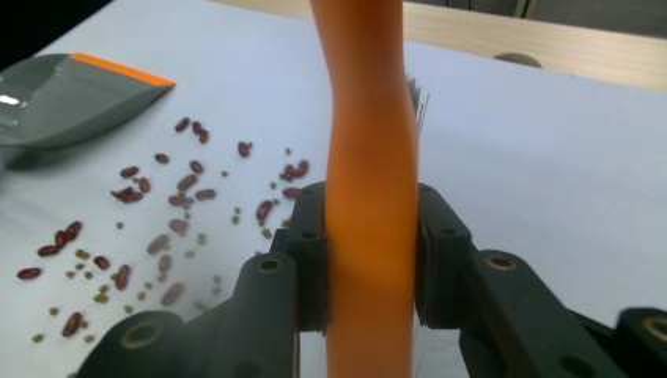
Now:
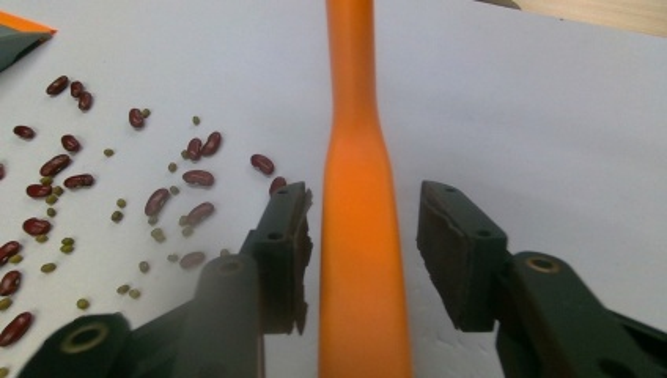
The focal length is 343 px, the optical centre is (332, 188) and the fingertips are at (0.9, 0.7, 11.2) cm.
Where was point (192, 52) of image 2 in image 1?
[281, 100]
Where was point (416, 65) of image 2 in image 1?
[455, 113]
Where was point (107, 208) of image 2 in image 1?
[227, 213]
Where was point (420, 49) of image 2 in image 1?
[458, 101]
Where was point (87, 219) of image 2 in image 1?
[213, 221]
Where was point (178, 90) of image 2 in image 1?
[272, 128]
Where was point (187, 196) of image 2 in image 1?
[286, 206]
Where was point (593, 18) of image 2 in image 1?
[602, 73]
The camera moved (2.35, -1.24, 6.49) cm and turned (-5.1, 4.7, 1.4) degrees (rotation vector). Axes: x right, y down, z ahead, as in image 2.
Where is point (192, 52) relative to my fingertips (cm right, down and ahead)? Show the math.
Match in image 1: (281, 100)
Lens distortion: small
With the camera's turn undone = (281, 100) rotated by (5.1, -4.7, -1.4) degrees = (247, 67)
Shift in x = 247 - 192 = 55 px
Pixels from centre = 247 - 332 = -85 px
Depth = (focal length · move right - pixels from centre · move ahead) / shift = (343 · 2.35 - (-85) · 6.49) / 55 = (806.05 - (-551.65)) / 55 = 1357.7 / 55 = 24.7 cm
Right of the camera = (x - centre x) · depth / focal length = (192 - 332) · 24.7 / 343 = -10.1 cm
Down from the camera = (y - centre y) · depth / focal length = (52 - 188) · 24.7 / 343 = -9.8 cm
Offset = (right, down, depth) - fingertips = (-10.1, -9.8, 24.7) - (0.9, 0.7, 11.2) = (-11.0, -10.5, 13.5) cm
Between the fingers? no
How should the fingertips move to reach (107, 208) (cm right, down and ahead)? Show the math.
Match in image 1: (227, 213)
Lens distortion: small
With the camera's turn undone = (227, 213) rotated by (5.1, -4.7, -1.4) degrees = (196, 186)
Shift in x = 196 - 107 = 89 px
Pixels from centre = 196 - 332 = -136 px
Depth = (focal length · move right - pixels from centre · move ahead) / shift = (343 · 2.35 - (-136) · 6.49) / 89 = (806.05 - (-882.64)) / 89 = 1688.69 / 89 = 19.0 cm
Right of the camera = (x - centre x) · depth / focal length = (107 - 332) · 19.0 / 343 = -12.5 cm
Down from the camera = (y - centre y) · depth / focal length = (208 - 188) · 19.0 / 343 = 1.1 cm
Offset = (right, down, depth) - fingertips = (-12.5, 1.1, 19.0) - (0.9, 0.7, 11.2) = (-13.4, 0.4, 7.8) cm
Between the fingers? no
